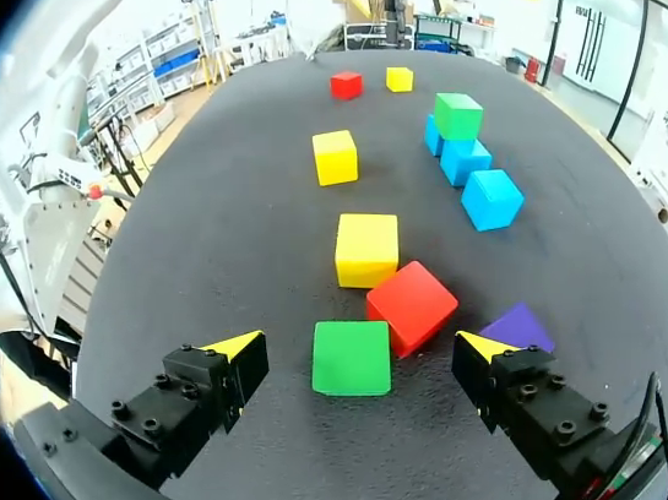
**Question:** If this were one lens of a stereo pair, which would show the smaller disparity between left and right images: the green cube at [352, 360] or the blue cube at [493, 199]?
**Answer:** the blue cube

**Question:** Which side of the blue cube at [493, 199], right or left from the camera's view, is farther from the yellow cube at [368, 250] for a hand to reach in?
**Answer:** right

